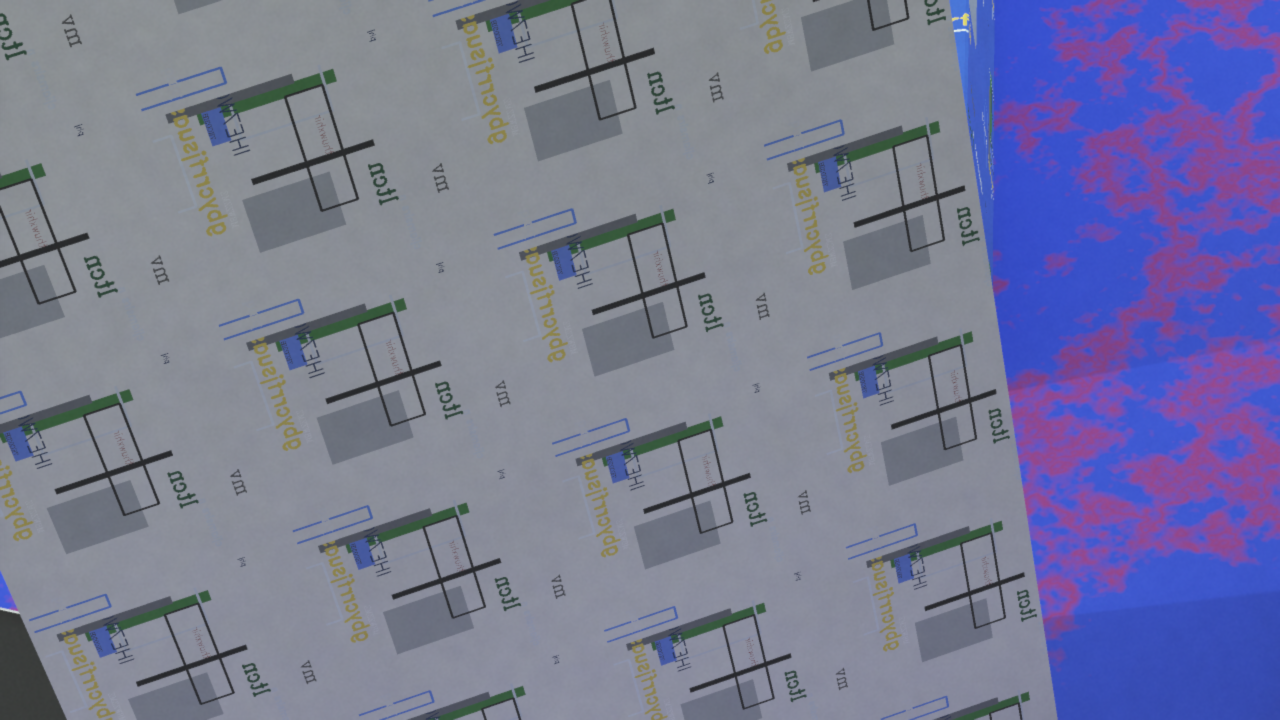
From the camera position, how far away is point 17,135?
553 mm

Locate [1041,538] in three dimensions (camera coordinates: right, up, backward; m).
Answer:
(0.099, -0.044, -0.789)

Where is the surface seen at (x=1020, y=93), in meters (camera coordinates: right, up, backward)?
(0.110, 0.077, -0.926)

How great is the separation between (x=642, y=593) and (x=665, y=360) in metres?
0.060

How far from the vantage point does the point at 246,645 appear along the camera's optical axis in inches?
25.09

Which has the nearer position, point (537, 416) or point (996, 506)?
point (537, 416)

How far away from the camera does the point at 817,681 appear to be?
68.9 centimetres

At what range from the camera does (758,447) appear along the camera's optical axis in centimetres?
64.4

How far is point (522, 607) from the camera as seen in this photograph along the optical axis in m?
0.652

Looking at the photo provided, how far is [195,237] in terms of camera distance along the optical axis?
0.576 metres

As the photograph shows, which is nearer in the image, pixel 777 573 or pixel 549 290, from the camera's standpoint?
pixel 549 290

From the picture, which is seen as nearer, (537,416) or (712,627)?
(537,416)

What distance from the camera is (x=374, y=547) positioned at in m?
0.631

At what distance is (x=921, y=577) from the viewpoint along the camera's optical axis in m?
0.679

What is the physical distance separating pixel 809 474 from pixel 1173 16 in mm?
336

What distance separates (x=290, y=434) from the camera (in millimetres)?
609

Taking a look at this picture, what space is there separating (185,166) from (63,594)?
99 millimetres

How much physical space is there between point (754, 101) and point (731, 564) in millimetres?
113

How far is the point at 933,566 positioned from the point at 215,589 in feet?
0.506

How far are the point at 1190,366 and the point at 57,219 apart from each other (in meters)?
0.358

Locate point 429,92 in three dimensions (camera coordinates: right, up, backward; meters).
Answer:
(-0.038, 0.048, -0.571)
